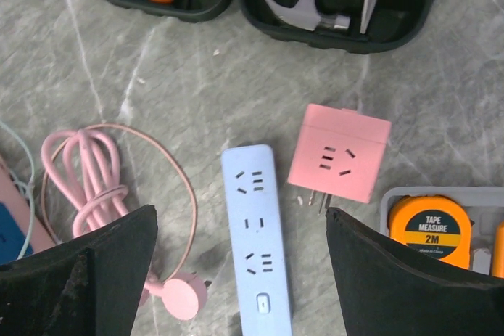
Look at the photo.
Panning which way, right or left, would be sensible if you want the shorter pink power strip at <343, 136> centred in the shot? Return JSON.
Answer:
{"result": "right"}
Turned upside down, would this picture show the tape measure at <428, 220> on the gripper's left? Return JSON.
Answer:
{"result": "yes"}
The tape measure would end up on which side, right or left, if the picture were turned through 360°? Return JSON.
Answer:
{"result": "right"}
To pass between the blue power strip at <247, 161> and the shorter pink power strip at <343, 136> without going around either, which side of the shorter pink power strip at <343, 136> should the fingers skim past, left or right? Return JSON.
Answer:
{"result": "left"}
